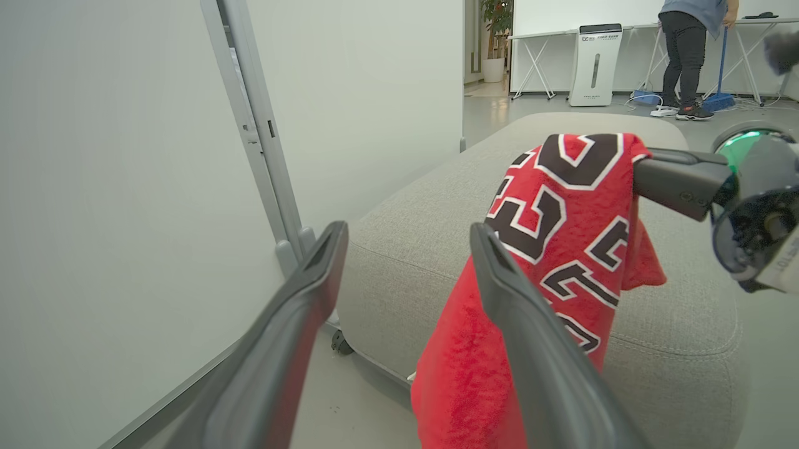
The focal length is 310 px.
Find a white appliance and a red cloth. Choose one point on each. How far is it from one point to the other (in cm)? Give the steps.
White appliance: at (597, 36), depth: about 278.1 cm
Red cloth: at (564, 207), depth: about 18.8 cm
Gap across the image: about 242.3 cm
Depth gap = 278.1 - 18.8 = 259.3 cm
Distance = sqrt(gap across the image^2 + depth gap^2) = sqrt(242.3^2 + 259.3^2) = 354.9 cm
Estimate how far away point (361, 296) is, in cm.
48.4
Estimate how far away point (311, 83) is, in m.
0.698
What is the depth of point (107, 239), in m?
0.443
